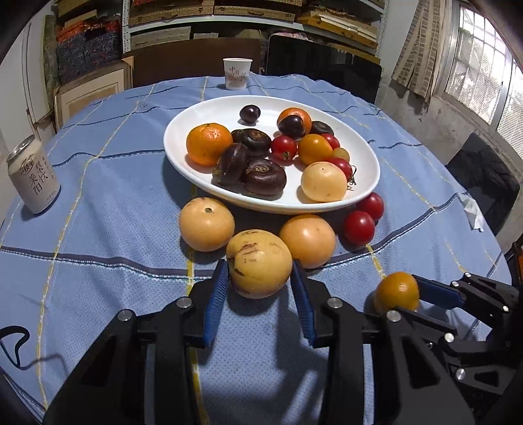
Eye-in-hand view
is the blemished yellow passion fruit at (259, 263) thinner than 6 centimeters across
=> yes
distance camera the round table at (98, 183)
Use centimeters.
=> 17.5 centimeters
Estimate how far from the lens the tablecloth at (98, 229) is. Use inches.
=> 5.6 inches
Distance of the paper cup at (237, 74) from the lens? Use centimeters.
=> 39.6 centimeters
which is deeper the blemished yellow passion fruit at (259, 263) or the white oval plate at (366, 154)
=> the white oval plate
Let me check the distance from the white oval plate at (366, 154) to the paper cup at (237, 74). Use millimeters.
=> 365 millimeters
